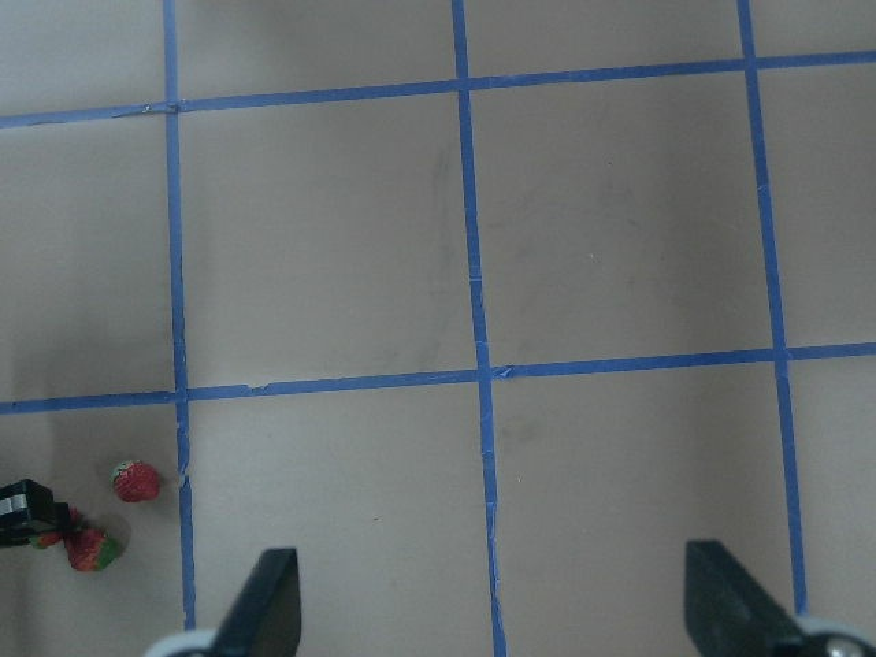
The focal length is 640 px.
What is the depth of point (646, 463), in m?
0.504
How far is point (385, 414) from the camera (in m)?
0.508
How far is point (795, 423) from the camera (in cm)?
50.3
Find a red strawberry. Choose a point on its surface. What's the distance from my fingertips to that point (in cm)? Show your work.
Where the fingertips would meet: pixel (488, 559), depth ~ 16.0 cm
Red strawberry: pixel (134, 478), depth ~ 48.0 cm
Ahead = object depth - fingertip depth = 48.0 - 16.0 = 32.0 cm
Right of the fingertips ~ -24.3 cm
Down from the fingertips ~ 5.4 cm
Straight-line distance = sqrt(ahead**2 + right**2 + down**2) = sqrt(32.0**2 + (-24.3)**2 + 5.4**2) = 40.5 cm
